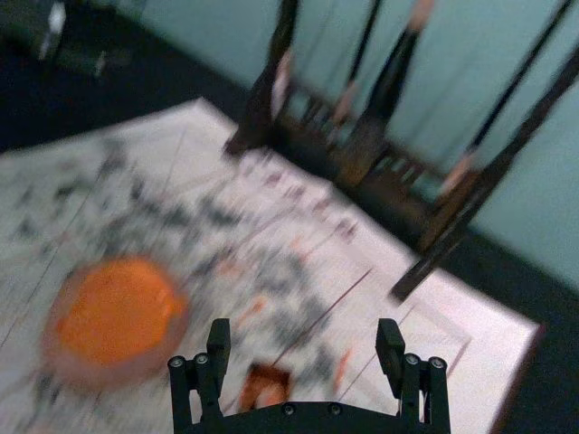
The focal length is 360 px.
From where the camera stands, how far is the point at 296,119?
40.2 centimetres

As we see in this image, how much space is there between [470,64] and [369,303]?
26.5cm

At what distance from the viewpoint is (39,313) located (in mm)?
256

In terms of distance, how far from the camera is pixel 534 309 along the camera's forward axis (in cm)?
33.7

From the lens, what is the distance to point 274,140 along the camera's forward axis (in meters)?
0.465

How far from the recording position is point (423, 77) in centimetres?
39.8

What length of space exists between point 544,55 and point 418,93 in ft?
0.398

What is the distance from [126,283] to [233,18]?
460 mm

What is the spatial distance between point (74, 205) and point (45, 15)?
0.551 feet

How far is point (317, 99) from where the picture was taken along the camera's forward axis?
36.4 cm

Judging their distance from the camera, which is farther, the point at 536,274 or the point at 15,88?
the point at 15,88

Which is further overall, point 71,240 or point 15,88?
point 15,88

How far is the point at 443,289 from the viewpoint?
0.337m

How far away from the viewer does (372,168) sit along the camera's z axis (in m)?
0.345

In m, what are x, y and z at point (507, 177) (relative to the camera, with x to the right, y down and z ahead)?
(0.235, -0.042, 0.378)

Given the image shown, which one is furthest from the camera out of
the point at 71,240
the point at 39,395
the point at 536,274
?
the point at 536,274

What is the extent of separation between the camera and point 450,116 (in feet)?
1.296

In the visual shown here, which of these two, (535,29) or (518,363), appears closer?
(518,363)

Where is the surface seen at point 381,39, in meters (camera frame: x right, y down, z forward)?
(0.111, -0.209, 0.416)

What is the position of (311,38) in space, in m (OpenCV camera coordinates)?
(0.033, -0.242, 0.479)

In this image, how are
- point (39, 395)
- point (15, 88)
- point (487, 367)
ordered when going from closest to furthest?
point (39, 395) → point (487, 367) → point (15, 88)

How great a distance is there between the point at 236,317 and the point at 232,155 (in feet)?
0.716

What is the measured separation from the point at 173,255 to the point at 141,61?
0.418 meters
